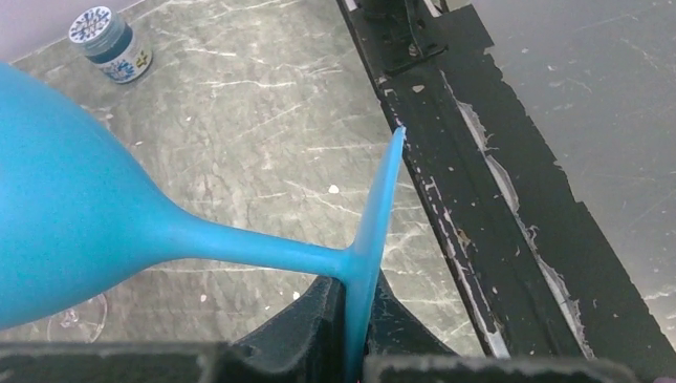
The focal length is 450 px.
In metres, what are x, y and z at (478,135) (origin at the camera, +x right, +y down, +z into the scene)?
(0.129, -0.051, 0.410)

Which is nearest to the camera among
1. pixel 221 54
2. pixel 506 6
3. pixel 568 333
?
pixel 568 333

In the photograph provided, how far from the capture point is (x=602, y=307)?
0.31 meters

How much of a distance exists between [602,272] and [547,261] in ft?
0.13

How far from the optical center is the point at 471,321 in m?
0.34

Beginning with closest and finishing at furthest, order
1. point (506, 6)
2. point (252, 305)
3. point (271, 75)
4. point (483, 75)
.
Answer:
1. point (252, 305)
2. point (483, 75)
3. point (506, 6)
4. point (271, 75)

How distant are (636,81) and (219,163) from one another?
413mm

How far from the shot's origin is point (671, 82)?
1.225 feet

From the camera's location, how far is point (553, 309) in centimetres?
32.4

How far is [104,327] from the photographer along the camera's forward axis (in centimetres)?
45.1

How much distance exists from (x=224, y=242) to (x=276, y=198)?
33.8 centimetres

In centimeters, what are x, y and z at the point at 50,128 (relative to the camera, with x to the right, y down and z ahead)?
(-6.6, -1.4, 11.1)

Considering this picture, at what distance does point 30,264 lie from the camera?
10.6 cm

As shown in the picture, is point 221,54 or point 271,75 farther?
point 221,54

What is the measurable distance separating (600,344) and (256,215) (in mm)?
318

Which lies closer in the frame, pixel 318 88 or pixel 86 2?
pixel 318 88

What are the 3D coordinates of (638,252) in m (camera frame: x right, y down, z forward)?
(0.228, 0.046, 0.321)

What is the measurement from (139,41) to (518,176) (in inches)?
19.34

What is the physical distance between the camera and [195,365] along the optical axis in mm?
34

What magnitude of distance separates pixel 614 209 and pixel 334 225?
9.32 inches

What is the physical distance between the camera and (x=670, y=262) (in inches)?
12.26

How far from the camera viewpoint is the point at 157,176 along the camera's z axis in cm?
52.0

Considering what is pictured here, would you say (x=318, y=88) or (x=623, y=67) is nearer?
(x=623, y=67)
